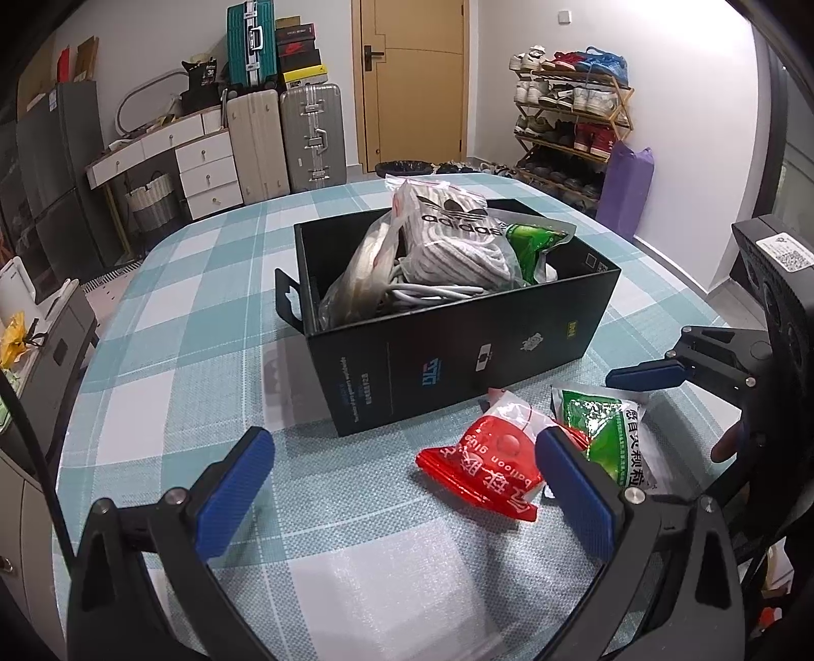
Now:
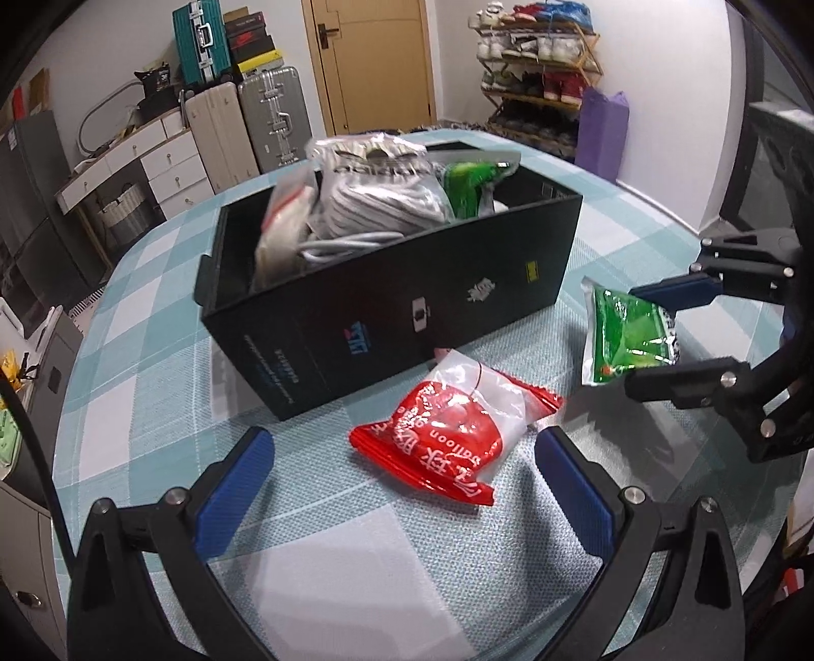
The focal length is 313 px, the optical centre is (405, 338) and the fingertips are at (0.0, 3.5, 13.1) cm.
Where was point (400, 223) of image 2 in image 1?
[478, 277]
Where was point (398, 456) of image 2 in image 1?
[461, 476]
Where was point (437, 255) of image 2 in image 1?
[507, 310]
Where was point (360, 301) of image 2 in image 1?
[442, 341]
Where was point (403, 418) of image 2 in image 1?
[469, 445]
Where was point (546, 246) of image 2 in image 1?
[586, 309]
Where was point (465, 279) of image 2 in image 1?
[522, 332]
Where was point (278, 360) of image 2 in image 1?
[361, 383]
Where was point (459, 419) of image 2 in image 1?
[514, 449]
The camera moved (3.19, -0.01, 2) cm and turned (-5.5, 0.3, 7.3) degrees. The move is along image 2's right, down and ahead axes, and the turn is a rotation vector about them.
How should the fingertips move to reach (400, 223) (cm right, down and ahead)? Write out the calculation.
Same point in image 1: (478, 277)
Lens distortion: small
Without the rotation = (478, 277) rotated by (5.5, -0.3, -7.3) degrees = (468, 236)
Disparity in x = 468 - 400 = 68 px
Pixels from centre = 468 - 405 = 63 px
Depth = (focal length * move right - pixels from centre * move ahead) / disparity = (313 * 3.19 - 63 * 2) / 68 = (998.47 - 126) / 68 = 872.47 / 68 = 12.8 cm
Right of the camera: about -0.2 cm
Down from the camera: about -4.9 cm
From the fingertips = (right, down, depth) - fingertips = (-0.2, -4.9, 12.8) - (0.0, 3.5, 13.1) = (-0.2, -8.4, -0.3) cm
Between the fingers? no
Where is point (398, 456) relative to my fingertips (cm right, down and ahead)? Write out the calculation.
Same point in image 1: (461, 476)
Lens distortion: too large to triangulate
Depth: about 11.2 cm
Right of the camera: about -0.3 cm
Down from the camera: about 4.4 cm
From the fingertips = (right, down, depth) - fingertips = (-0.3, 4.4, 11.2) - (0.0, 3.5, 13.1) = (-0.3, 0.9, -1.9) cm
Between the fingers? yes
